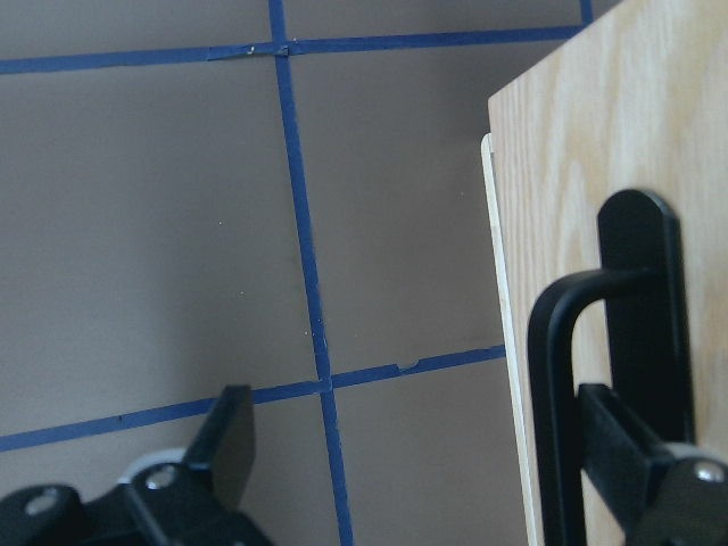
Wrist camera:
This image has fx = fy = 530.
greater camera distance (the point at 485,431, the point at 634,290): point at 485,431
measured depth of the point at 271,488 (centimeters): 37.5
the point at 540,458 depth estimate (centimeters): 14.8
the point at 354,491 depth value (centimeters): 38.7
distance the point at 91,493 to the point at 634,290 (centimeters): 35.5
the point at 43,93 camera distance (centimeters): 34.2
